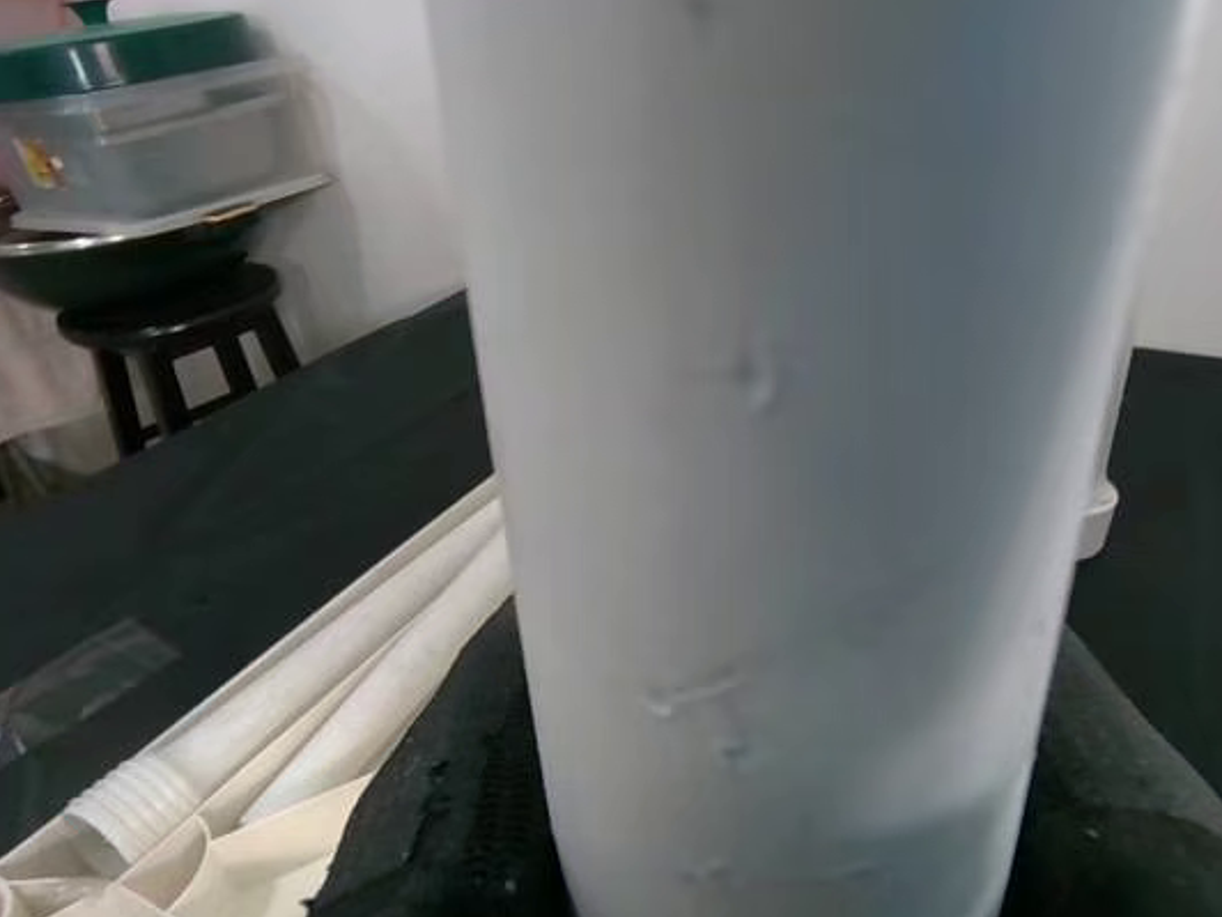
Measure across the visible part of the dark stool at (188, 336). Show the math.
Real span ≈ 19.8 cm
Edges: (100, 381), (279, 291)
Apparent span = √((279 - 100)² + (381 - 291)²) = 200 px
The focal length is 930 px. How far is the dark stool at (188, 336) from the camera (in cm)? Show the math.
Depth = focal length × real span / apparent span = 930 × 19.8 / 200 = 92.1 cm
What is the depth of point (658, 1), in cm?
4.5
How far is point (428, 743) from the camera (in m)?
0.068
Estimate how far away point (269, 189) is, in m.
0.938
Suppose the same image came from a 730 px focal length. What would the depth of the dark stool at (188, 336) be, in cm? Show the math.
Depth = focal length × real span / apparent span = 730 × 19.8 / 200 = 72.3 cm
